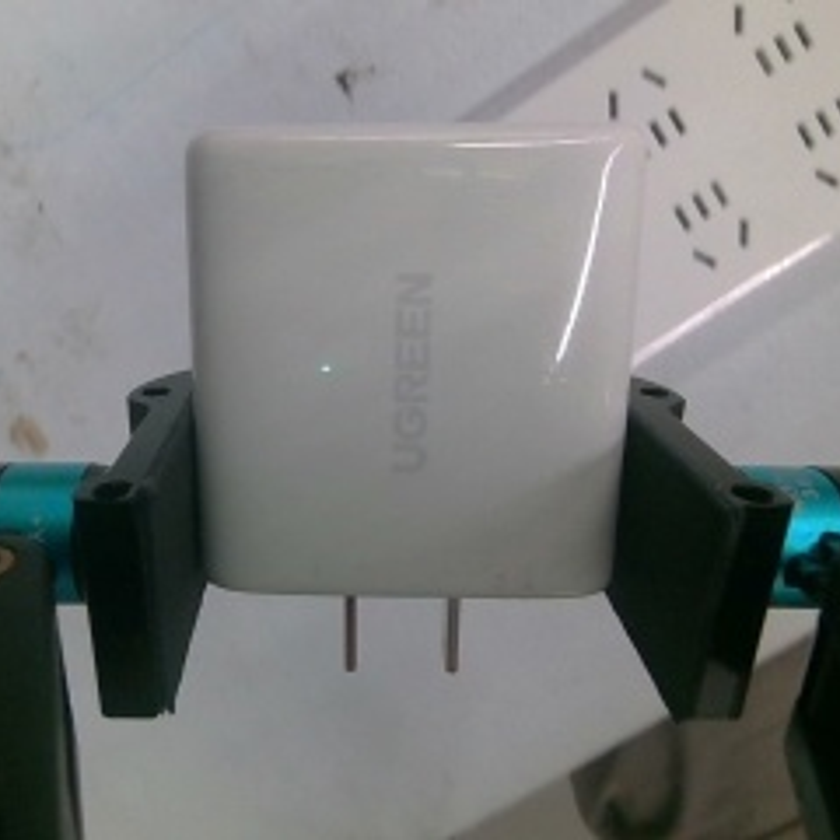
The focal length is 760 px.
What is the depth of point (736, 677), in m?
0.075
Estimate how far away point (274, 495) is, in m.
0.090
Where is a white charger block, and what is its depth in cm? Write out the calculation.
Position in the image: (414, 253)
Edges: (416, 127), (416, 593)
Size in the image = 593 - 127 = 466 px
Physical size ≈ 5.3 cm
Distance = focal length · physical size / size in the image = 760 · 5.3 / 466 = 8.6 cm
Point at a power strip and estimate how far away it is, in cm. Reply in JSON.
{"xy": [810, 106], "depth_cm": 22.1}
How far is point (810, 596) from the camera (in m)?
0.078
